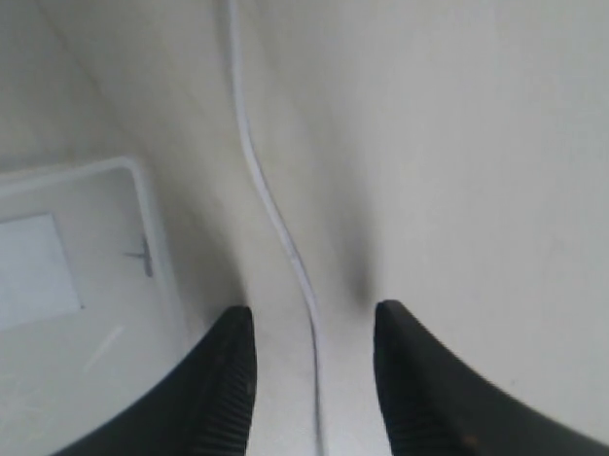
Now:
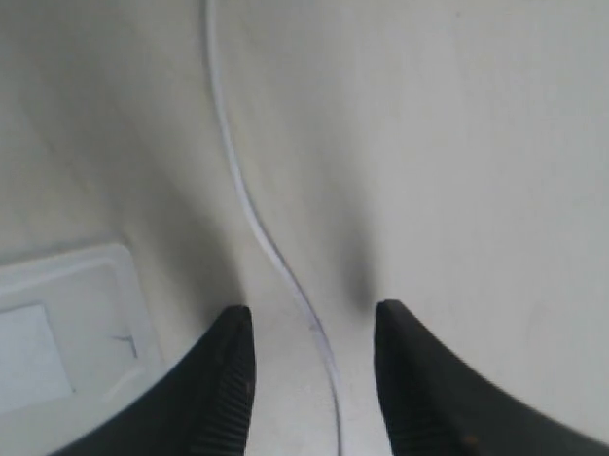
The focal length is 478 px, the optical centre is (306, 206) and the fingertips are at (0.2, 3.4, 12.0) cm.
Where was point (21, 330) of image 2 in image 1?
[27, 241]
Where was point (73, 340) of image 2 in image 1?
[83, 254]
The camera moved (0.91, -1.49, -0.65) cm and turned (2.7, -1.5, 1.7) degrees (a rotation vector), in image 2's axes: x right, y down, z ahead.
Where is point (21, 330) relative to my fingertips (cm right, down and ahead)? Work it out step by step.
Match in image 1: (27, 241)
Lens distortion: small
Without the rotation = (27, 241) rotated by (-2.7, 1.5, -1.7) degrees = (44, 271)
Shift in y = 271 - 330 = -59 px
Pixels from centre = 271 - 206 = 65 px
Depth = (focal length * move down - pixels from centre * move ahead) / shift = (478 * (-1.49) - 65 * (-0.65)) / (-59) = (-712.22 - (-42.25)) / (-59) = -669.97 / (-59) = 11.4 cm
Right of the camera = (x - centre x) * depth / focal length = (21 - 306) * 11.4 / 478 = -6.8 cm
Down from the camera = (y - centre y) * depth / focal length = (330 - 206) * 11.4 / 478 = 3.0 cm
From the fingertips = (right, down, depth) - fingertips = (-6.8, 3.0, 11.4) - (0.2, 3.4, 12.0) = (-7.0, -0.4, -0.6) cm
Between the fingers? no
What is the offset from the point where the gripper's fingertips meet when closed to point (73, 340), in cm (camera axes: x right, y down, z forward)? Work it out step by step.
Match in image 1: (83, 254)
Lens distortion: small
Without the rotation = (83, 254) rotated by (-2.7, 1.5, -1.7) degrees = (99, 283)
Shift in y = 283 - 340 = -57 px
Pixels from centre = 283 - 206 = 77 px
Depth = (focal length * move down - pixels from centre * move ahead) / shift = (478 * (-1.49) - 77 * (-0.65)) / (-57) = (-712.22 - (-50.05)) / (-57) = -662.17 / (-57) = 11.6 cm
Right of the camera = (x - centre x) * depth / focal length = (73 - 306) * 11.6 / 478 = -5.7 cm
Down from the camera = (y - centre y) * depth / focal length = (340 - 206) * 11.6 / 478 = 3.3 cm
From the fingertips = (right, down, depth) - fingertips = (-5.7, 3.3, 11.6) - (0.2, 3.4, 12.0) = (-5.9, -0.1, -0.4) cm
Between the fingers? no
